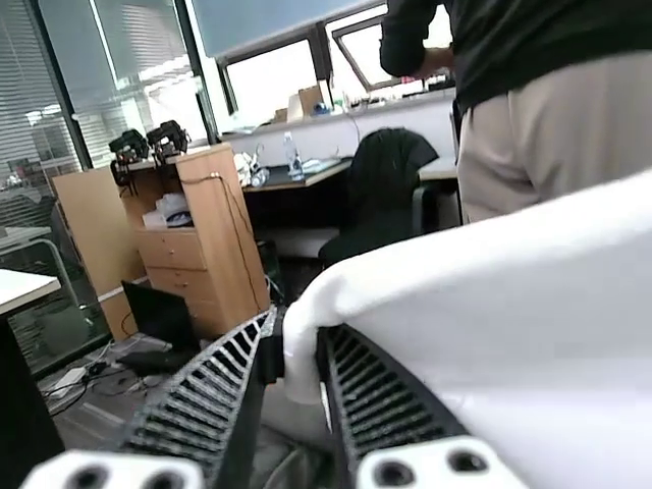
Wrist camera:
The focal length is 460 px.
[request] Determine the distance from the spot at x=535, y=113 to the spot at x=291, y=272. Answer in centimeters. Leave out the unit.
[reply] 166.4
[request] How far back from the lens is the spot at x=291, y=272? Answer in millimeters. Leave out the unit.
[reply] 2118
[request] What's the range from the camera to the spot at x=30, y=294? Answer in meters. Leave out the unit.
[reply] 0.984
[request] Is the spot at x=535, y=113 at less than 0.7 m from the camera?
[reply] yes
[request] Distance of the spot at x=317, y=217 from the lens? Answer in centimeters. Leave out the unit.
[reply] 201.6
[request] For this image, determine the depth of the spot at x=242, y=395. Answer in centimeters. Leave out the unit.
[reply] 9.6
